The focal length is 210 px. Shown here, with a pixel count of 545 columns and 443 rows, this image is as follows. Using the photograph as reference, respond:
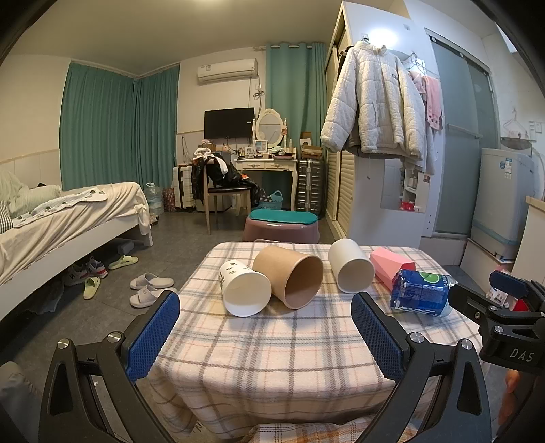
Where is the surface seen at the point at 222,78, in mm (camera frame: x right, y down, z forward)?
(-611, -2265, 2409)

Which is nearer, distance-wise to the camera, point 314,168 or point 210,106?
point 314,168

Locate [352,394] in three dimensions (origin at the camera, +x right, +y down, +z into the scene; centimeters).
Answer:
(9.9, 18.0, 16.8)

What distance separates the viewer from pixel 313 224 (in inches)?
34.50

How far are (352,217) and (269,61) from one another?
2.525 m

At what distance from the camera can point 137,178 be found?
3226 millimetres

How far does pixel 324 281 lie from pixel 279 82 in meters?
2.895

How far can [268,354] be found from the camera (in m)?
0.226

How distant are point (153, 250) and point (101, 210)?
0.640 m

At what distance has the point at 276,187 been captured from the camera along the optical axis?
2673 millimetres

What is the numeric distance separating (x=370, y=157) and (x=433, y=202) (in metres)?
0.658

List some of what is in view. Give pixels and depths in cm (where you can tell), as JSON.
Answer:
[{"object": "padded jacket", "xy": [374, 99], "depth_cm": 86.7}, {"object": "washing machine", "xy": [503, 201]}, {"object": "wall air conditioner", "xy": [226, 69], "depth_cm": 224.7}, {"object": "oval mirror", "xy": [268, 129]}, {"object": "unmade bed", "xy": [68, 218]}]

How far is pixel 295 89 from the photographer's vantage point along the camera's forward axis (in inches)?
91.31

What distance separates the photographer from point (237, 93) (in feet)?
8.110

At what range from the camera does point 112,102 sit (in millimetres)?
2204

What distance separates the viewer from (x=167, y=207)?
112.17 inches

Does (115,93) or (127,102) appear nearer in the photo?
(115,93)

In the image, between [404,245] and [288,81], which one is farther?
[288,81]
